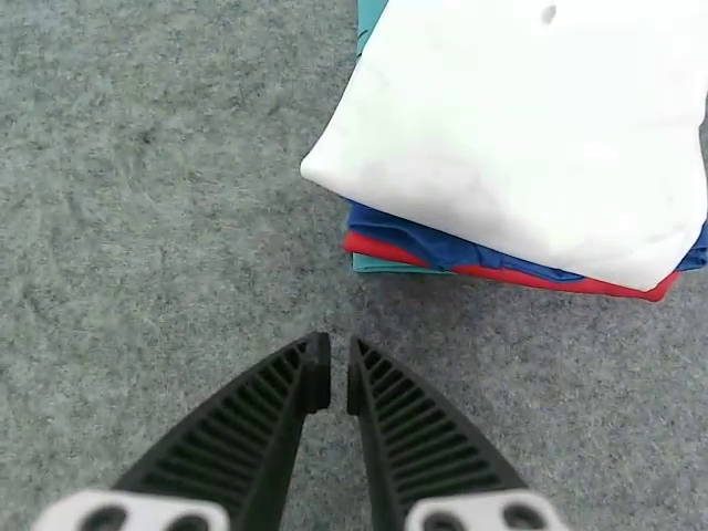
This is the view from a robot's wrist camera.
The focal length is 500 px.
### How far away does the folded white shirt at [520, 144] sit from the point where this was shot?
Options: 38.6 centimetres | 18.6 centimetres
18.6 centimetres

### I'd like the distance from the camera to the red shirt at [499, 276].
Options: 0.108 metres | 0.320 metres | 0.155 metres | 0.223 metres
0.223 metres

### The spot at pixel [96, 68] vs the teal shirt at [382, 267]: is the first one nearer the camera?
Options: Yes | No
No

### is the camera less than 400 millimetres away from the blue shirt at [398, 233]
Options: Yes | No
Yes

